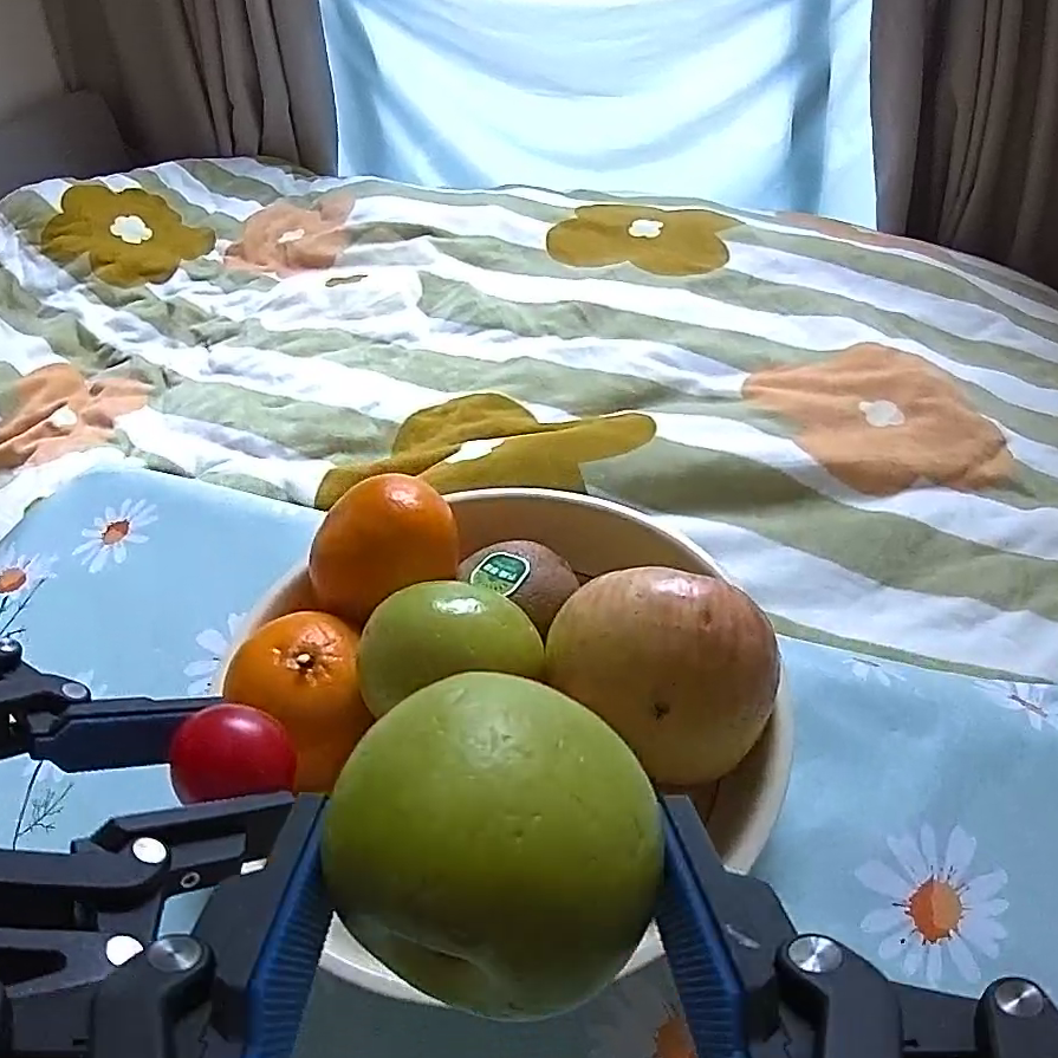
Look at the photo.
**First claim: the big green fruit @ (488, 830) is nearer the camera than the cherry tomato @ (233, 751). Second claim: the cherry tomato @ (233, 751) is nearer the camera than the big green fruit @ (488, 830). Which is false, the first claim or the second claim?**
the second claim

**To close the gap between the cherry tomato @ (233, 751) and the big green fruit @ (488, 830) by moving only the big green fruit @ (488, 830), which way should the arm slide it in the image, right or left?**
left

**Two claims: the cherry tomato @ (233, 751) is to the left of the big green fruit @ (488, 830), or the cherry tomato @ (233, 751) is to the right of the big green fruit @ (488, 830), from the camera's view. Which direction appears in the false claim: left or right?**
right

